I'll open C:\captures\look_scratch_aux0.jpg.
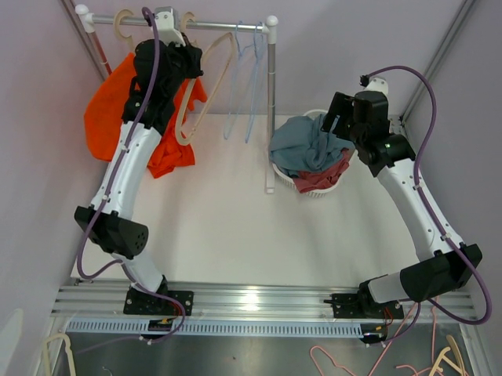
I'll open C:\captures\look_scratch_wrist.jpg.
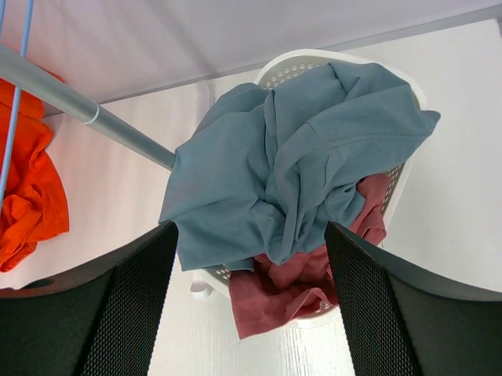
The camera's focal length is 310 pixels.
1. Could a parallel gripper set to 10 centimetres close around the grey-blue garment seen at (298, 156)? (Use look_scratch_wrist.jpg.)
No
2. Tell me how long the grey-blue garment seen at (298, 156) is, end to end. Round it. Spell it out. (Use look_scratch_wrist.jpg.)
Thirty-three centimetres
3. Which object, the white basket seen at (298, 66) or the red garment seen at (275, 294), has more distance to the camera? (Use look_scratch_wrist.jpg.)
The white basket
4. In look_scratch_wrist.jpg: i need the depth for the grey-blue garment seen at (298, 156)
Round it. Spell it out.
Twenty-nine centimetres
